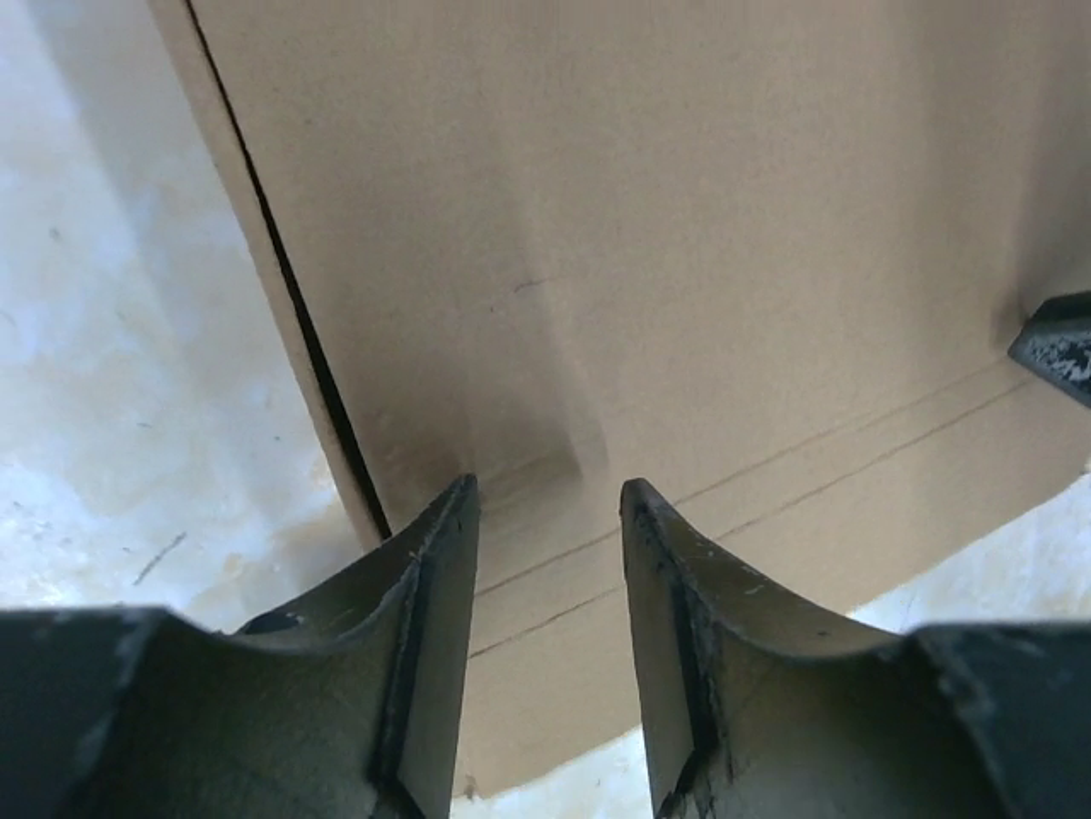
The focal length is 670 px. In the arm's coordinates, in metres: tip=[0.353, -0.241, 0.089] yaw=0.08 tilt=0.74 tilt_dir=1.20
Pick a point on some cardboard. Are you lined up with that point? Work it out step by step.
Cardboard: at (718, 251)
Where the gripper would land if it went straight down: (543, 483)
Offset right in the picture ≈ 0.045 m
Offset up in the picture ≈ 0.054 m
Picture right, in the arm's axes = (cos(yaw), sin(yaw)) = (cos(0.08), sin(0.08)) = (0.997, 0.080)
Picture up, in the arm's axes = (-sin(yaw), cos(yaw)) = (-0.080, 0.997)
Move = offset right × picture right + offset up × picture up = 0.045 × (0.997, 0.080) + 0.054 × (-0.080, 0.997) = (0.041, 0.057) m
New position = tip + move = (0.353, -0.241) + (0.041, 0.057) = (0.394, -0.184) m
Distance to move = √(0.041² + 0.057²) = 0.070 m
Lined up (within 0.02 m)? 0.070 ≥ 0.02, so no
